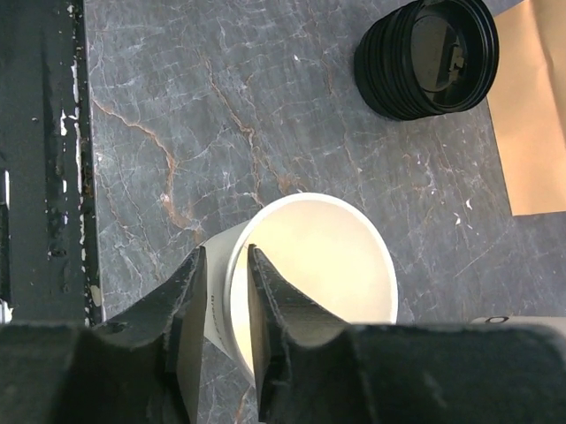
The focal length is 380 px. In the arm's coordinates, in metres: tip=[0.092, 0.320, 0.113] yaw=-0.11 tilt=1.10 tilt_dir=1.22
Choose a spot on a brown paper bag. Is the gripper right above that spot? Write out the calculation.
Brown paper bag: at (548, 92)
Where the gripper would land: (226, 256)
Offset right in the picture ~ 0.358 m
Offset up in the picture ~ 0.164 m
Picture right, in the arm's axes = (cos(yaw), sin(yaw)) = (cos(-0.11), sin(-0.11)) = (0.994, -0.110)
Picture up, in the arm's axes = (-sin(yaw), cos(yaw)) = (0.110, 0.994)
Move = offset right * picture right + offset up * picture up = 0.358 * (0.994, -0.110) + 0.164 * (0.110, 0.994) = (0.374, 0.124) m
Goal = tip + move = (0.092, 0.320) + (0.374, 0.124) = (0.466, 0.444) m
Length of the move = sqrt(0.374**2 + 0.124**2) = 0.394 m
Lined up (within 0.02 m)? 0.394 >= 0.02, so no
